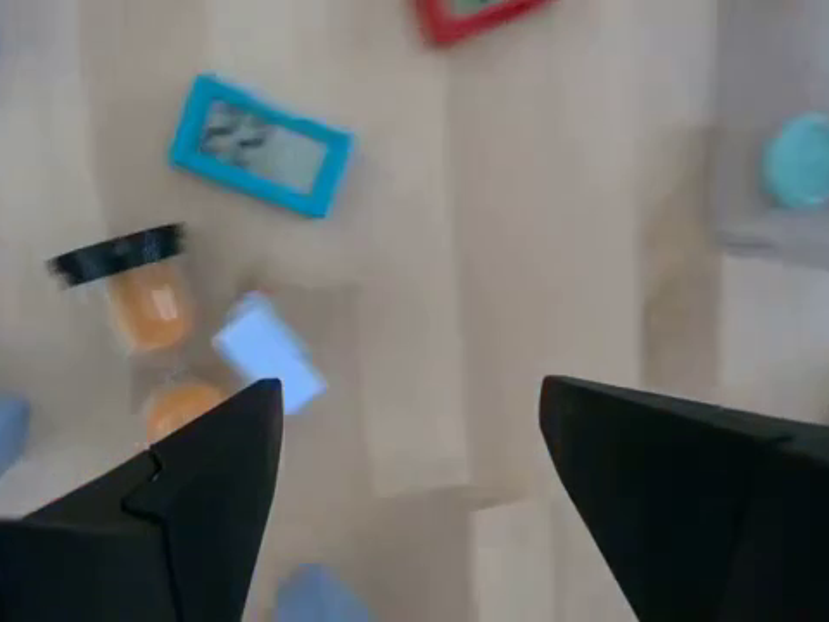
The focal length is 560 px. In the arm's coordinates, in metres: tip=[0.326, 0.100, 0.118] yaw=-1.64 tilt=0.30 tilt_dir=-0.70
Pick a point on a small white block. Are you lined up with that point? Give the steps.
Small white block: pixel (268, 351)
Spot straight below the gripper: (333, 316)
Offset right in the picture ≈ -0.028 m
Offset up in the picture ≈ -0.003 m
Picture right, in the arm's axes = (cos(yaw), sin(yaw)) = (cos(-1.64), sin(-1.64)) = (-0.069, -0.998)
Picture up, in the arm's axes = (-sin(yaw), cos(yaw)) = (0.998, -0.069)
Move = offset right × picture right + offset up × picture up = -0.028 × (-0.069, -0.998) + (-0.003) × (0.998, -0.069) = (-0.001, 0.028) m
Goal = tip + move = (0.326, 0.100) + (-0.001, 0.028) = (0.325, 0.128) m
Length of the move = √((-0.001)² + 0.028²) = 0.028 m
Lined up (within 0.02 m)? 0.028 ≥ 0.02, so no
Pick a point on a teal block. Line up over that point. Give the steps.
Teal block: pixel (261, 145)
Spot straight below the gripper: (333, 316)
Offset right in the picture ≈ -0.030 m
Offset up in the picture ≈ 0.067 m
Picture right, in the arm's axes = (cos(yaw), sin(yaw)) = (cos(-1.64), sin(-1.64)) = (-0.069, -0.998)
Picture up, in the arm's axes = (-sin(yaw), cos(yaw)) = (0.998, -0.069)
Move = offset right × picture right + offset up × picture up = -0.030 × (-0.069, -0.998) + 0.067 × (0.998, -0.069) = (0.069, 0.025) m
Goal = tip + move = (0.326, 0.100) + (0.069, 0.025) = (0.395, 0.125) m
Length of the move = √(0.069² + 0.025²) = 0.073 m
Lined up to begin with (within 0.02 m)? 0.073 ≥ 0.02, so no
